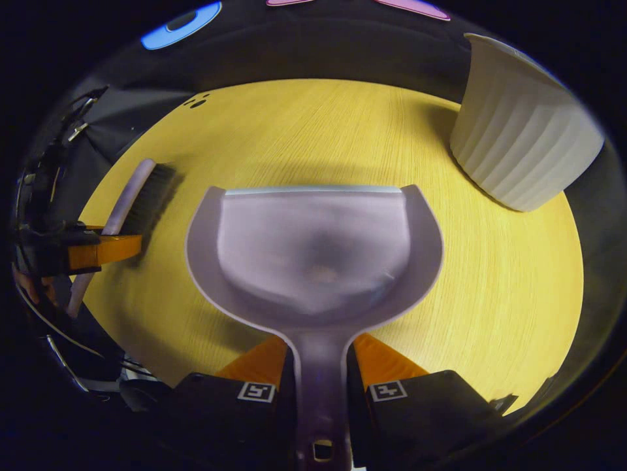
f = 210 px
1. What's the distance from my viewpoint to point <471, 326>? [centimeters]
About 12 cm from the camera.
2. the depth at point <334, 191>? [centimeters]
Maybe 18 cm.
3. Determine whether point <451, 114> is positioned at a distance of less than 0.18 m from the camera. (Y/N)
N
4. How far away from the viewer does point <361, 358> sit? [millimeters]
Maybe 90 mm.
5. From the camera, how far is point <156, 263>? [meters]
Close to 0.17 m.
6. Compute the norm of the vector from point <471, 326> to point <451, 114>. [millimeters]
365 mm
